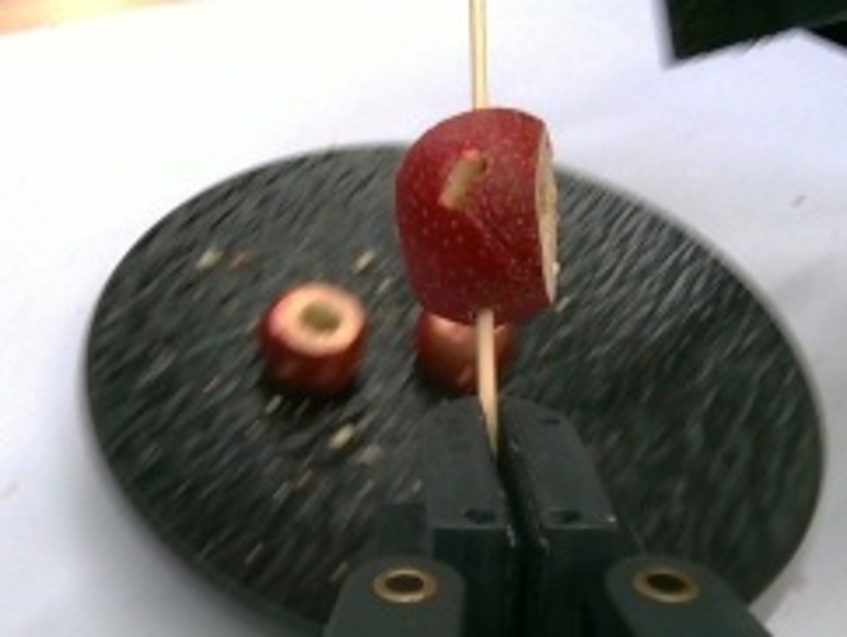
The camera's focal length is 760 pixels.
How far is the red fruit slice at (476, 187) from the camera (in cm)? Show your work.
True size ≈ 2.4 cm
Edges: (476, 110), (476, 309)
Size in pixels = 309 - 110 = 199 px
Distance from the camera = focal length · true size / size in pixels = 760 · 2.4 / 199 = 9.2 cm
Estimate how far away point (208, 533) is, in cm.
17.0
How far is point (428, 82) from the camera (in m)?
0.37
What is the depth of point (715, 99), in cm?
39.8
